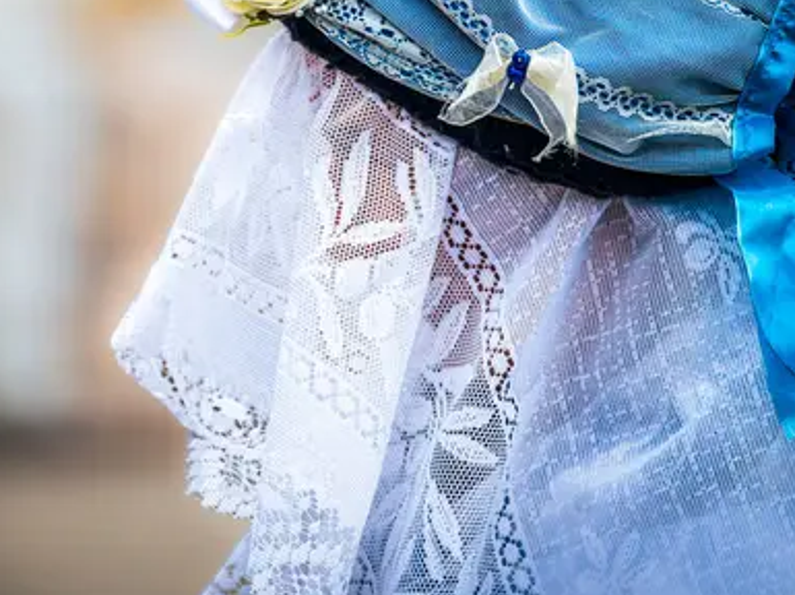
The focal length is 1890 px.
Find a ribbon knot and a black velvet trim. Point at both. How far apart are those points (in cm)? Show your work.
Ribbon knot: at (529, 81), depth ≈ 72.4 cm
Black velvet trim: at (500, 135), depth ≈ 76.8 cm
Difference across the image ≈ 1.9 cm
Depth difference = 76.8 - 72.4 = 4.4 cm
Distance = √(difference across the image² + depth difference²) = √(1.9² + 4.4²) = 4.8 cm
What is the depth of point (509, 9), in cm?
73.1
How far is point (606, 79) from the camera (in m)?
0.733
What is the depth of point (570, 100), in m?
0.717
